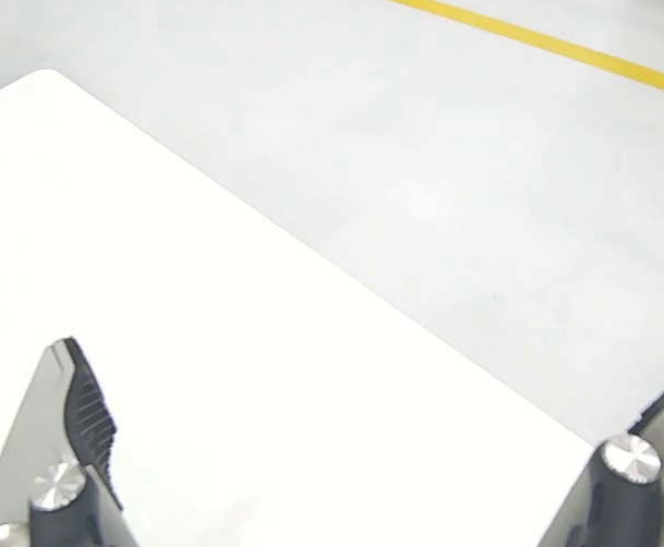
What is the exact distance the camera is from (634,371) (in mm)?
966

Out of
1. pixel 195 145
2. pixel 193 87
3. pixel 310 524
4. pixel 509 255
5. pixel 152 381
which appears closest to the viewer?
pixel 310 524

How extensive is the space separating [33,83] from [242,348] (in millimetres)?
504

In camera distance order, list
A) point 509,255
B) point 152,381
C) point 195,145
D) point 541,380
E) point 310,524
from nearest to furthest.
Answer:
point 310,524 < point 152,381 < point 541,380 < point 509,255 < point 195,145

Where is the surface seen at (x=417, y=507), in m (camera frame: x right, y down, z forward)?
(0.052, 0.146, 0.316)

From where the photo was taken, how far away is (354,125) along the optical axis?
1.552m

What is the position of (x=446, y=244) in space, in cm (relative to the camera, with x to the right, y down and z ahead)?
(26.6, -7.5, 123.1)

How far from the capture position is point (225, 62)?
183.7 cm

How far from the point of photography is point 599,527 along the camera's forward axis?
0.212 feet

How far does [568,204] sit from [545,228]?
0.353 feet

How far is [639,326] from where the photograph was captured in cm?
102.7

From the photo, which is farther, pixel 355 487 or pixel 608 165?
pixel 608 165

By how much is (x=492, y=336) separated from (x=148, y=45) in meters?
1.667

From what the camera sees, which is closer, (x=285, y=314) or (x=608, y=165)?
(x=285, y=314)

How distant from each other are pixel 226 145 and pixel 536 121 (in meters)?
0.906

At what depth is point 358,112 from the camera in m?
1.590

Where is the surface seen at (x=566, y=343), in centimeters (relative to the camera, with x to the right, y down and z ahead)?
(47.6, 13.9, 102.5)

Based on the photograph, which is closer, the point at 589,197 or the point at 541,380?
the point at 541,380

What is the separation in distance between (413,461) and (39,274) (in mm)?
371

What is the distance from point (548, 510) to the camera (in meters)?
0.301

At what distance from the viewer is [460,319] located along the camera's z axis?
1.096 meters

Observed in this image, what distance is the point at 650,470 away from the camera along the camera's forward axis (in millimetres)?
68

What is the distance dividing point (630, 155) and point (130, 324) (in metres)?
1.388
